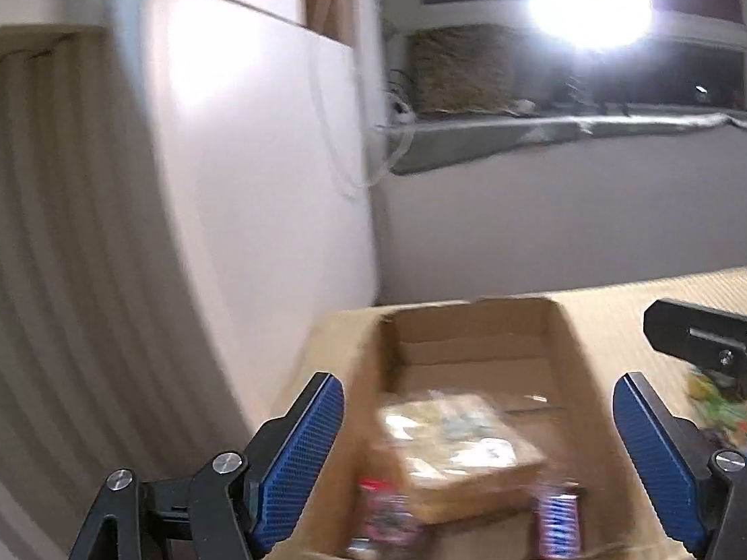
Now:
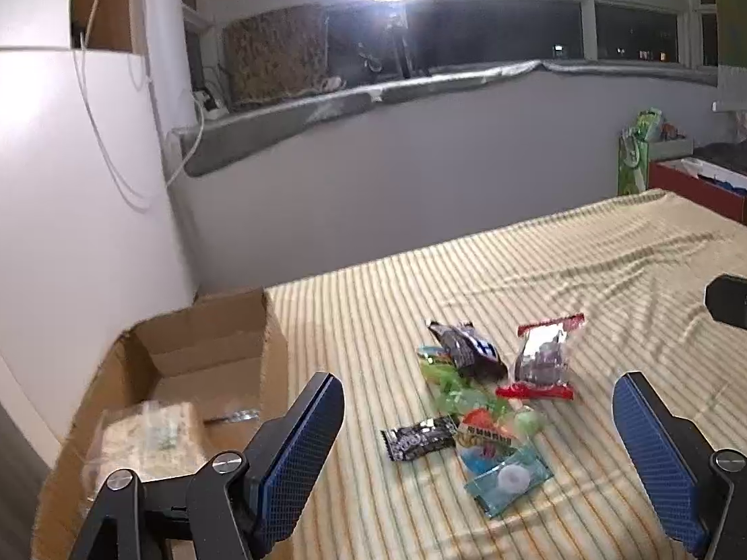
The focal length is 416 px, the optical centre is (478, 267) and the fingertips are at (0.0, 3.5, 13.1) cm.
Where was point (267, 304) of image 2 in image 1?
[558, 310]
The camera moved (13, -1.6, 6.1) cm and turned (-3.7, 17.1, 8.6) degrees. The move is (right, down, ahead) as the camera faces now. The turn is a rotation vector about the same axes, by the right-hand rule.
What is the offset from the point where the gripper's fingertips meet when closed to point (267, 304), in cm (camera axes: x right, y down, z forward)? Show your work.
Match in image 1: (558, 310)
Lens distortion: too large to triangulate
Depth ≈ 28.7 cm
Right of the camera ≈ -16.1 cm
Down from the camera ≈ 2.9 cm
Offset = (right, down, depth) - fingertips = (-16.1, 2.9, 28.7) - (0.0, 3.5, 13.1) = (-16.1, -0.6, 15.6) cm
Between the fingers? no
